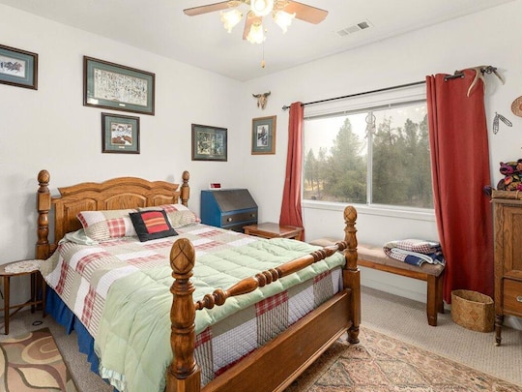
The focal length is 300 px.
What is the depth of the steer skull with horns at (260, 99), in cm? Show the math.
Edges: (251, 95), (270, 95)
True size ≈ 27.7 cm
Apparent size = 270 − 251 = 19 px
Distance from the camera = focal length × true size / apparent size = 300 × 27.7 / 19 = 437.4 cm
